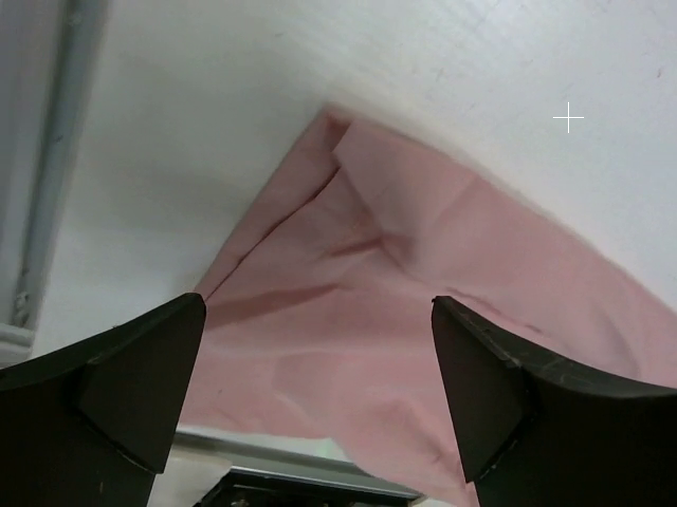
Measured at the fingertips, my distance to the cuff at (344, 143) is 6.0 cm.
